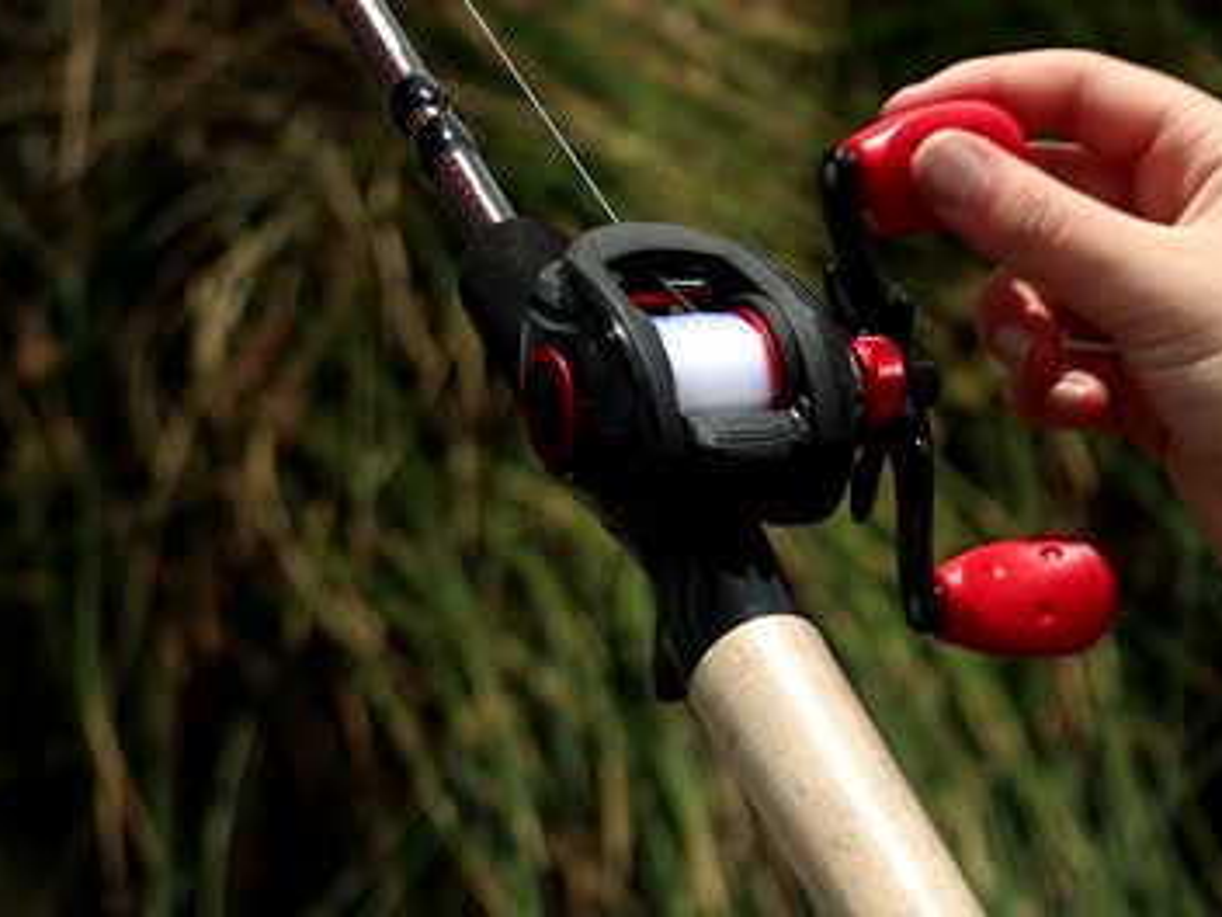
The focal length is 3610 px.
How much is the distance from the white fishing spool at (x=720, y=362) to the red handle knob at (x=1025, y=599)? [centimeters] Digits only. 9
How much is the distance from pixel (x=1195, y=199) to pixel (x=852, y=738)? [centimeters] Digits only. 25
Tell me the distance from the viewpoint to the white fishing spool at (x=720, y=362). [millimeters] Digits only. 638
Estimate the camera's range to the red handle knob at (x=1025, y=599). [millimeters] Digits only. 684
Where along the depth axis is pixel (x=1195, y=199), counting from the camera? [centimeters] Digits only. 82
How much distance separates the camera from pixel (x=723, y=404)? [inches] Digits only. 25
